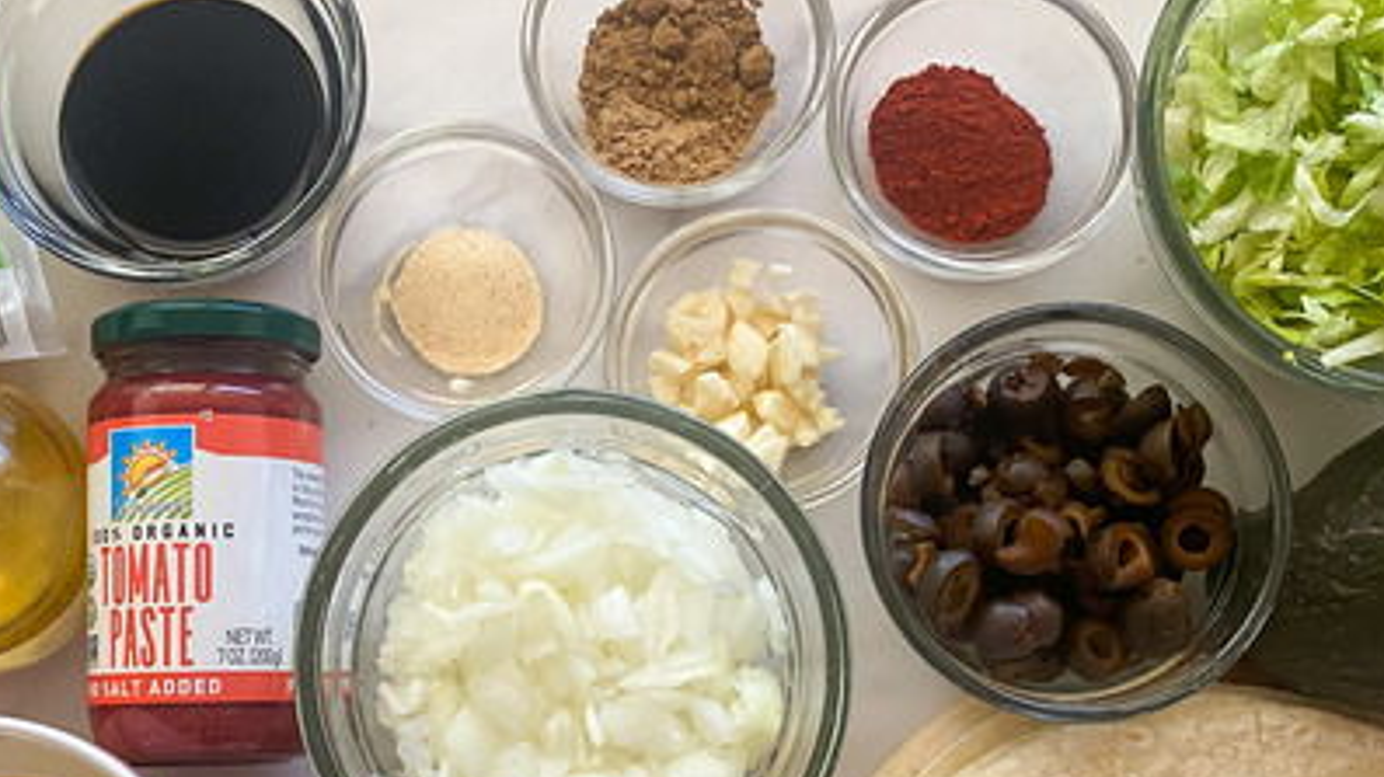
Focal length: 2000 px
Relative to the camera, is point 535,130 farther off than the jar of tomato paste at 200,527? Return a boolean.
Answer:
true
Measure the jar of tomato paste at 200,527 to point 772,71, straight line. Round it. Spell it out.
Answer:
twenty centimetres
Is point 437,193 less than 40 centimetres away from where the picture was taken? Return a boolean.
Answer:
false
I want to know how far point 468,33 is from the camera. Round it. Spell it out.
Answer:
fifty-six centimetres
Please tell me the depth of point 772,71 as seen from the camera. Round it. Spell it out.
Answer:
fifty-four centimetres
